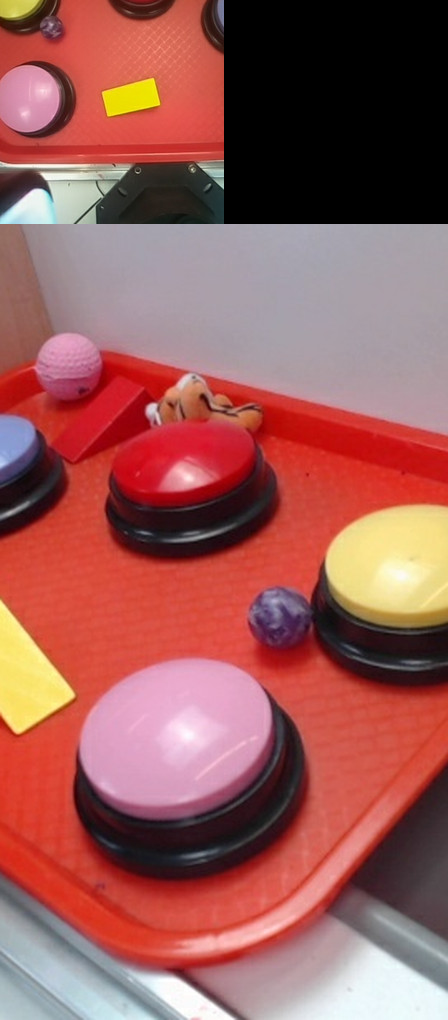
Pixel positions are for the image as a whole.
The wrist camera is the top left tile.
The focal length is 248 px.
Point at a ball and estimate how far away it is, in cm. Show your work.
Pixel: (52, 27)
Edge pixels: (43, 19), (60, 36)
Span in the image = sqrt((60 - 43)**2 + (36 - 19)**2) = 24 px
True span ~ 2.5 cm
Distance from the camera = focal length * true span / span in the image = 248 * 2.5 / 24 = 25.8 cm
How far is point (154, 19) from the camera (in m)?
0.288
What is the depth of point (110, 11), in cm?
28.8
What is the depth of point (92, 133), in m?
0.281
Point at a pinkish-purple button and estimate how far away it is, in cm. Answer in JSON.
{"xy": [30, 99], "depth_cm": 24.9}
